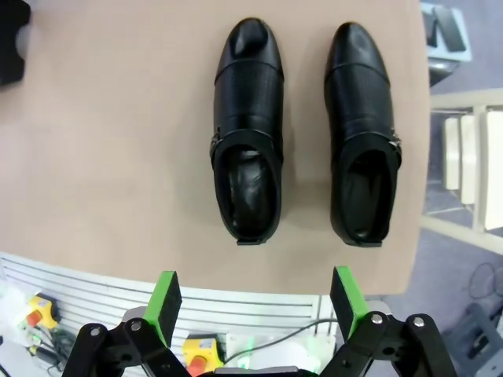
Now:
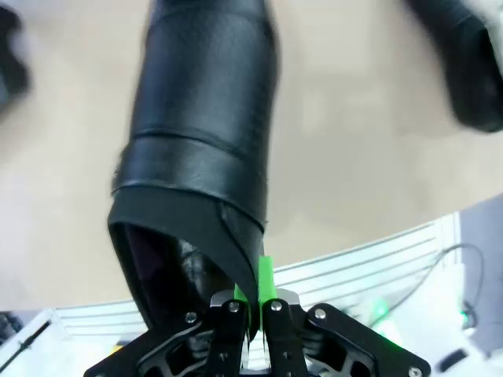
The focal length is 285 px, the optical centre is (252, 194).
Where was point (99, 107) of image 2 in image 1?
[57, 118]
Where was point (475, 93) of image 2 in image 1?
[334, 208]
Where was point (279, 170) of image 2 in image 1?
[162, 212]
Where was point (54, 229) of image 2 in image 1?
[9, 193]
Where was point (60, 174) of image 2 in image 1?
[22, 155]
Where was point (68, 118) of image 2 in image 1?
[37, 116]
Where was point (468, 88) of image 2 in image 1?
[333, 200]
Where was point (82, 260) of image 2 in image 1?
[22, 223]
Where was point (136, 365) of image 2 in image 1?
on the gripper
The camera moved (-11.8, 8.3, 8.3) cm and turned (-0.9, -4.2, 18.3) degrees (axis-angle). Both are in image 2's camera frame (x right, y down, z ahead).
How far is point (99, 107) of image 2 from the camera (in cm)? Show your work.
Match in image 1: (57, 118)
Lens distortion: too large to triangulate
Depth by eye ~ 32.1 cm
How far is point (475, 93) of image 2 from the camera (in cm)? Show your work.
Match in image 1: (334, 208)
Lens distortion: too large to triangulate
Depth by eye ~ 21.9 cm
